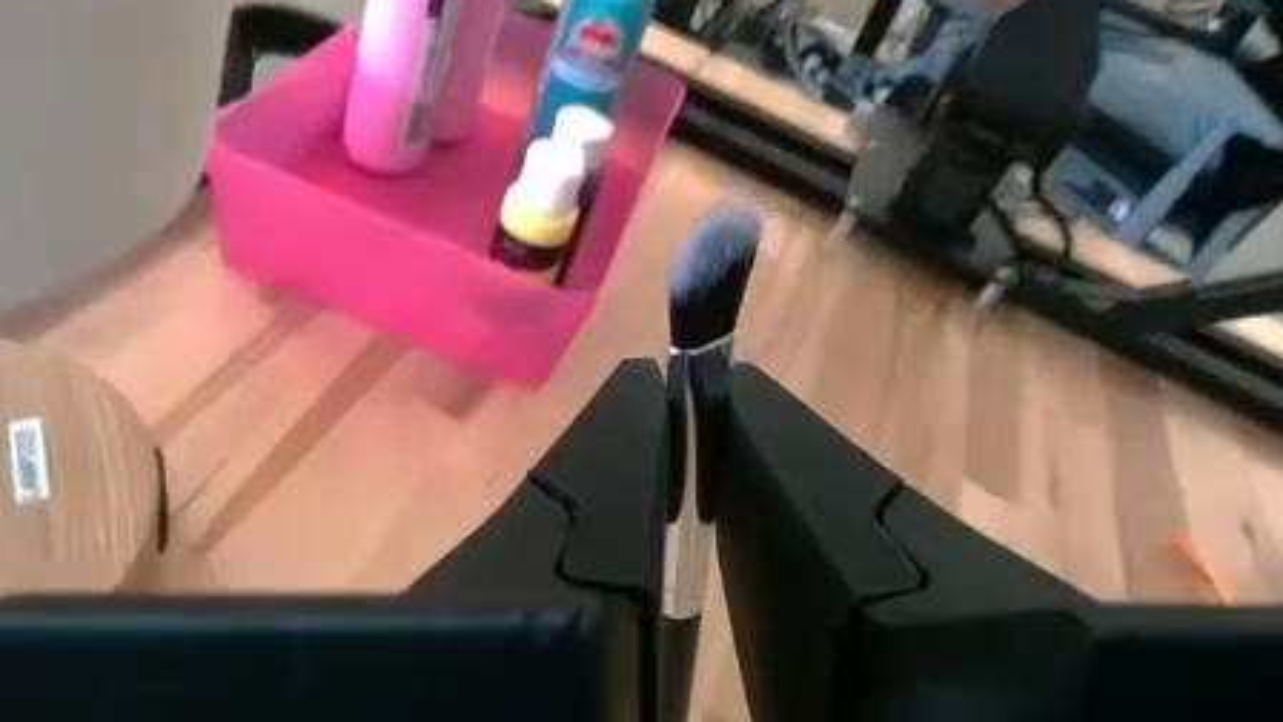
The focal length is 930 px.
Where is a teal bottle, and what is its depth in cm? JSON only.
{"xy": [605, 18], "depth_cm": 50.4}
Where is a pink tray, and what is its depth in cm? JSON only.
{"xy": [362, 239], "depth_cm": 39.7}
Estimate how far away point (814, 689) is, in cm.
6.5
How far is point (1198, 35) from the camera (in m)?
1.602
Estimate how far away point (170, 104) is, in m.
0.179
